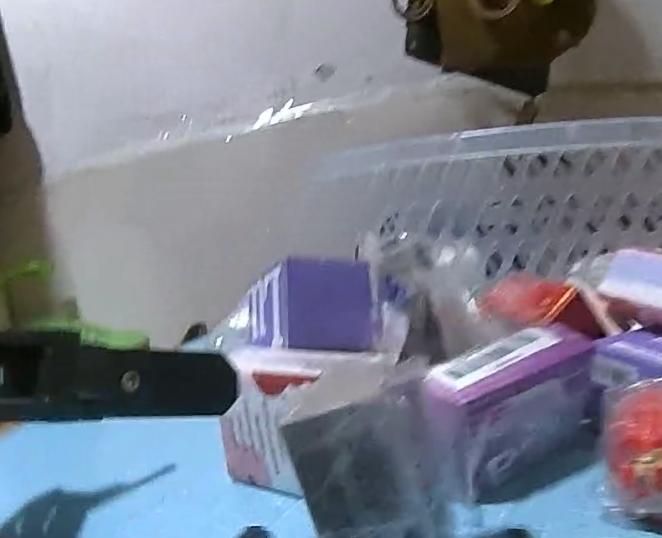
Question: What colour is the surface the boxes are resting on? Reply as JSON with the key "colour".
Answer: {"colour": "light blue"}

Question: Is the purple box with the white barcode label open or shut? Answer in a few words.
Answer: It looks shut.

Question: Distance of the basket near (561,185) from the lens? A rough figure will do.
Answer: Maybe 0.32 m.

Question: From the camera's point of view, how much farther is point (509,12) than point (119,480)? A rough figure will do.
Answer: Roughly 0.51 m farther from the camera.

Question: Point (321,337) closer than point (490,200)? Yes or no?
Answer: yes

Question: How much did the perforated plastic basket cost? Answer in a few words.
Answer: Can't tell from the photo.

Question: What distance is point (367,130) from the camera at? A rough figure will do.
Answer: The depth is 1.09 m.

